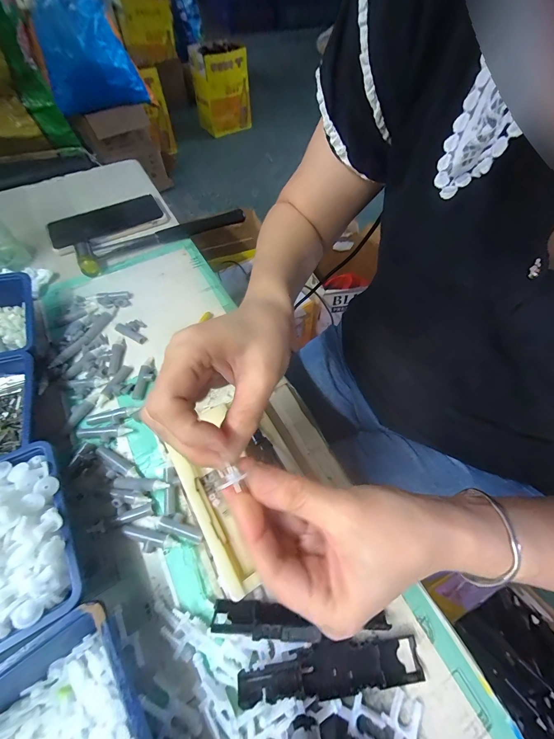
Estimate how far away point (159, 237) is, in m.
0.405
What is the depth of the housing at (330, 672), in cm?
19.1
